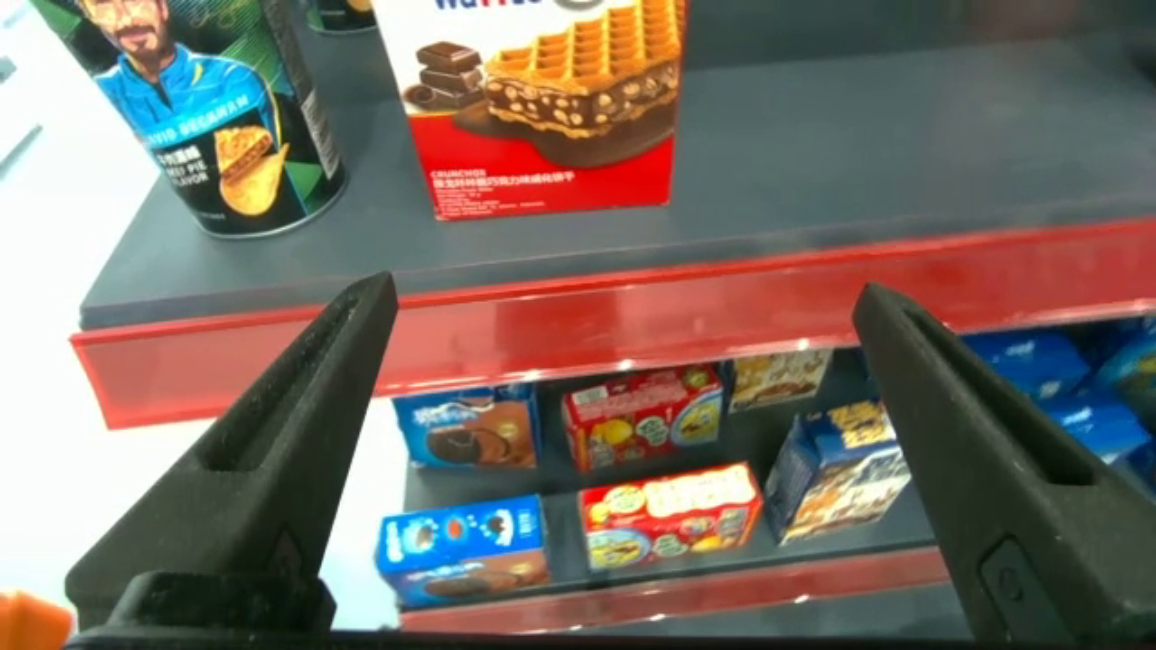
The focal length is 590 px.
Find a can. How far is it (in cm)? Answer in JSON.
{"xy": [194, 64], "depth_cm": 18.6}
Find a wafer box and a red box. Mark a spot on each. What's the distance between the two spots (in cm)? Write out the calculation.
Wafer box: at (539, 80), depth ≈ 19.2 cm
Red box: at (660, 517), depth ≈ 48.0 cm
Gap in the image plane ≈ 24.7 cm
Depth gap = 48.0 - 19.2 = 28.8 cm
Distance = sqrt(gap in the image plane^2 + depth gap^2) = sqrt(24.7^2 + 28.8^2) = 37.9 cm
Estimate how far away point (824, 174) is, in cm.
24.6
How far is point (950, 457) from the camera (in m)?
0.093
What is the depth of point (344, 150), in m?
0.268
